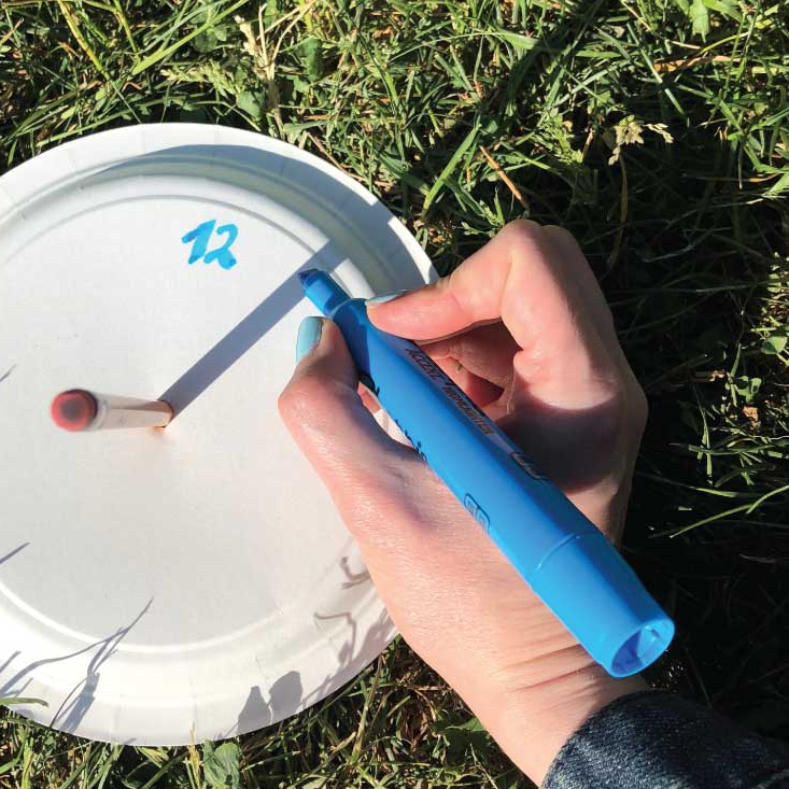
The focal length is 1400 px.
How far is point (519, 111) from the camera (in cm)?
41.7
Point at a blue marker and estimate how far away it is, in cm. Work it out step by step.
Pixel: (506, 493)
Edges: (306, 273), (654, 658)
Size in the image = √((654 − 306)² + (658 − 273)²) = 519 px
Physical size ≈ 11.0 cm
Distance from the camera = focal length × physical size ÷ size in the image = 1400 × 11.0 ÷ 519 = 29.7 cm
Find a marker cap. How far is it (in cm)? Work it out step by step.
Pixel: (606, 617)
Edges: (557, 549), (652, 662)
Size in the image = √((652 − 557)² + (662 − 549)²) = 148 px
Physical size ≈ 3.0 cm
Distance from the camera = focal length × physical size ÷ size in the image = 1400 × 3.0 ÷ 148 = 28.4 cm
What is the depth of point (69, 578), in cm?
37.7
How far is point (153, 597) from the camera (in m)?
0.374
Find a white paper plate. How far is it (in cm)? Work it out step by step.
Pixel: (127, 512)
Edges: (106, 736), (144, 129)
Size in the image = √((144 − 106)² + (736 − 129)²) = 608 px
Physical size ≈ 16.6 cm
Distance from the camera = focal length × physical size ÷ size in the image = 1400 × 16.6 ÷ 608 = 38.2 cm
